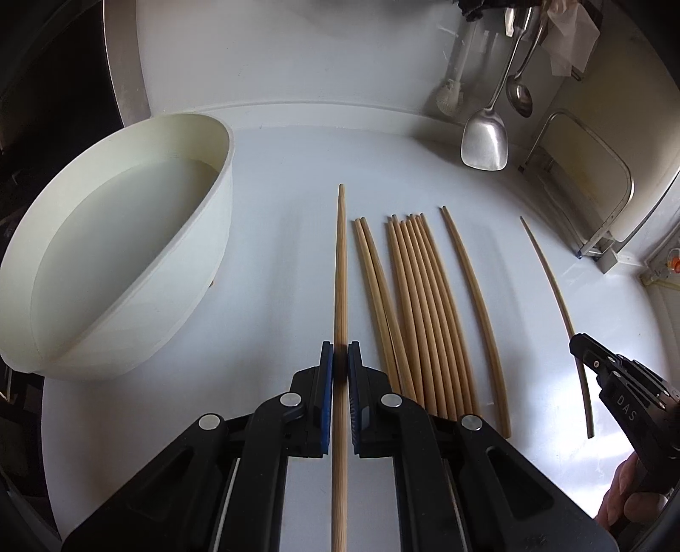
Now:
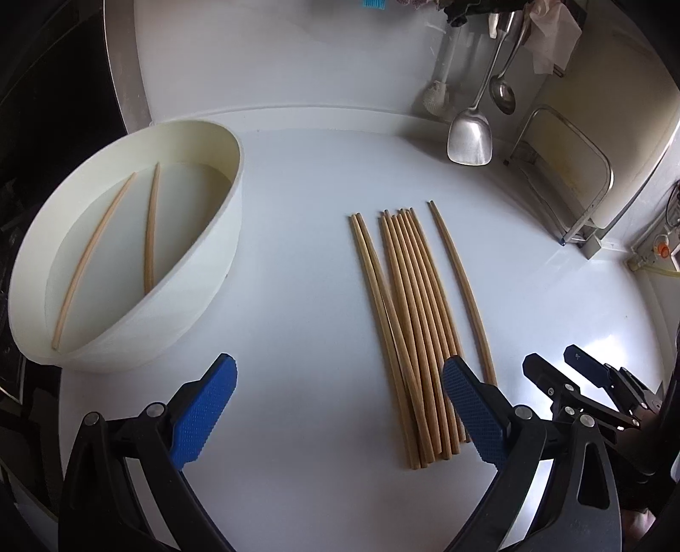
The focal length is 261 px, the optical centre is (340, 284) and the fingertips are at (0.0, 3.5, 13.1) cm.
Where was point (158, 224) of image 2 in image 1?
[145, 222]
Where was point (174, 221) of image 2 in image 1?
[161, 216]
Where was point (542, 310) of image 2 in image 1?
[557, 325]
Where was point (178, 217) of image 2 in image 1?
[166, 212]
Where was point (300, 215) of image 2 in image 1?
[298, 217]
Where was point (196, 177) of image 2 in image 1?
[186, 172]
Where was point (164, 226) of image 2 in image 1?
[150, 224]
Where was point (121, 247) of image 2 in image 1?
[108, 245]
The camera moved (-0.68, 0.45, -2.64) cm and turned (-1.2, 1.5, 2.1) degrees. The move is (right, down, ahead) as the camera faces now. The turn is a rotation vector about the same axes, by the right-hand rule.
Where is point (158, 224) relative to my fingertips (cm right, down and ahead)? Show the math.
Same point in image 1: (145, 222)
Lens distortion: too large to triangulate
Depth ~ 20.2 cm
Right of the camera ~ -17.5 cm
Down from the camera ~ -5.7 cm
From the fingertips = (right, down, depth) - fingertips = (-17.5, -5.7, 20.2) - (0.0, 3.5, 13.1) = (-17.5, -9.2, 7.1) cm
Between the fingers? no
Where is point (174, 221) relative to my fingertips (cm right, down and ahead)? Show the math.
Same point in image 1: (161, 216)
Lens distortion: too large to triangulate
Depth ~ 20.6 cm
Right of the camera ~ -15.8 cm
Down from the camera ~ -6.0 cm
From the fingertips = (right, down, depth) - fingertips = (-15.8, -6.0, 20.6) - (0.0, 3.5, 13.1) = (-15.8, -9.5, 7.5) cm
Between the fingers? no
